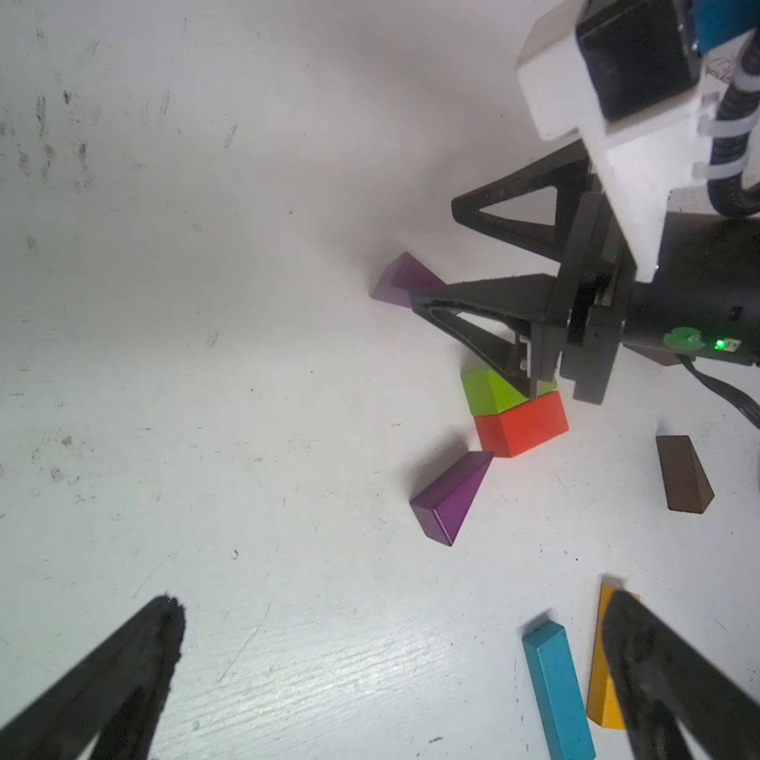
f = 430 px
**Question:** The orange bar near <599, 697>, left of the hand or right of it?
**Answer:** right

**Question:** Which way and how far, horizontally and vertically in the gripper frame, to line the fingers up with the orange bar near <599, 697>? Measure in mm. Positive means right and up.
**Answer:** 154, -257

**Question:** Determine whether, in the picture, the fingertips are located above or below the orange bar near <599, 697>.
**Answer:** above

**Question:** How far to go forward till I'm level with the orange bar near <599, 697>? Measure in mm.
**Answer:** 119

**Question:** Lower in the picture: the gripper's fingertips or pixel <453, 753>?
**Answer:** pixel <453, 753>

